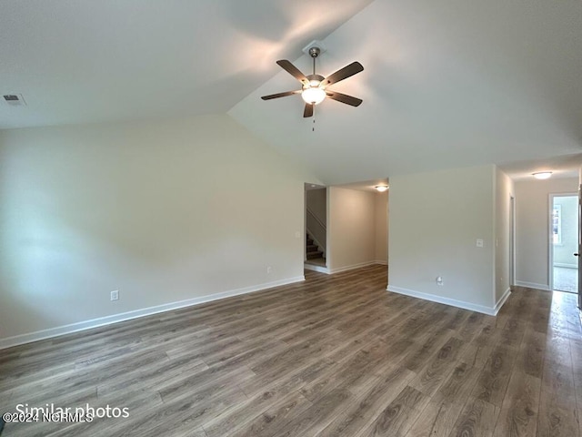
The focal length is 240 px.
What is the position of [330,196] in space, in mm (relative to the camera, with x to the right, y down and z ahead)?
(1059, -597, 6520)

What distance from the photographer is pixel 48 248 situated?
3.08 meters

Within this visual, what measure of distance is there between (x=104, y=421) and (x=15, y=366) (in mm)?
1600

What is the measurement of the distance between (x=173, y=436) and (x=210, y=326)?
1.77m

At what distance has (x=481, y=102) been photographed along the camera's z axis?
2.74 meters

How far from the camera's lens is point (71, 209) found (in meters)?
3.21

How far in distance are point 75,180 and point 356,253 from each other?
659cm

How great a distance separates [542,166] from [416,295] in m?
2.96

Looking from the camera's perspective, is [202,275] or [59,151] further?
[202,275]

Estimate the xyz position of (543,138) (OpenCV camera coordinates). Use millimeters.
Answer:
(3156, -995, 3045)

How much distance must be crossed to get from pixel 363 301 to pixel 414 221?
1.87m

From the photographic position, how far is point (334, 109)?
3.56 m

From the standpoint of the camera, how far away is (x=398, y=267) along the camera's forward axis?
5.04 metres

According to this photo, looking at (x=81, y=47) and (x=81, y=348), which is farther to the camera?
(x=81, y=348)

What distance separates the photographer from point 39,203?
3025 mm

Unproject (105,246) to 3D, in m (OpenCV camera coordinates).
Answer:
(-2.63, 0.39, 3.44)

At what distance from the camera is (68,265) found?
320 centimetres

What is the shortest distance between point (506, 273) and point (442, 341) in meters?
3.02

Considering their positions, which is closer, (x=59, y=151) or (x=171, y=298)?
(x=59, y=151)

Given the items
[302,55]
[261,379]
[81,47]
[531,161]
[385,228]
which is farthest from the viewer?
[385,228]

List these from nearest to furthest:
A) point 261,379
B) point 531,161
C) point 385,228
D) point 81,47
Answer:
point 81,47
point 261,379
point 531,161
point 385,228

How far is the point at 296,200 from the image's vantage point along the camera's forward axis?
5777mm

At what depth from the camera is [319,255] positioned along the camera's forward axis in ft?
26.5
